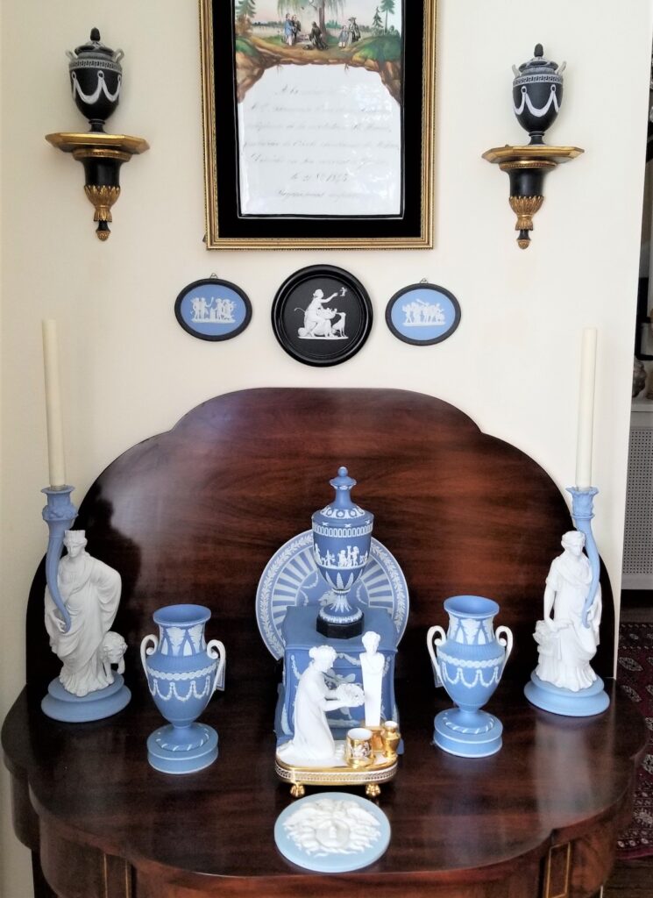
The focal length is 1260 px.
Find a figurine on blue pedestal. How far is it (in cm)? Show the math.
Position in the image: (571, 624)
Endpoints: (564, 714), (581, 489)
Apparent size = sqrt((581 - 564)^2 + (714 - 489)^2) = 226 px
Actual size ≈ 33.3 cm
Depth = focal length * actual size / apparent size = 1260 * 33.3 / 226 = 185.7 cm
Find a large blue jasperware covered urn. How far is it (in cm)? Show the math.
Position in the image: (342, 557)
Endpoints: (340, 637), (344, 469)
Apparent size = sqrt((344 - 340)^2 + (637 - 469)^2) = 168 px
Actual size ≈ 24.2 cm
Depth = focal length * actual size / apparent size = 1260 * 24.2 / 168 = 181.5 cm
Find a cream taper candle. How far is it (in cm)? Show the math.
Position in the image: (53, 406)
Endpoints: (49, 320), (56, 485)
Apparent size = sqrt((56 - 49)^2 + (485 - 320)^2) = 165 px
Actual size ≈ 24.2 cm
Depth = focal length * actual size / apparent size = 1260 * 24.2 / 165 = 184.8 cm
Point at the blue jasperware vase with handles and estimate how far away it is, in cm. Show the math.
Position in the image: (182, 687)
Endpoints: (182, 604), (182, 772)
Apparent size = 772 - 604 = 168 px
Actual size ≈ 23.0 cm
Depth = focal length * actual size / apparent size = 1260 * 23.0 / 168 = 172.5 cm
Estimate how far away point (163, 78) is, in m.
1.893
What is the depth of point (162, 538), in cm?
195.2
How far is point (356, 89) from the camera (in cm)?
189.2
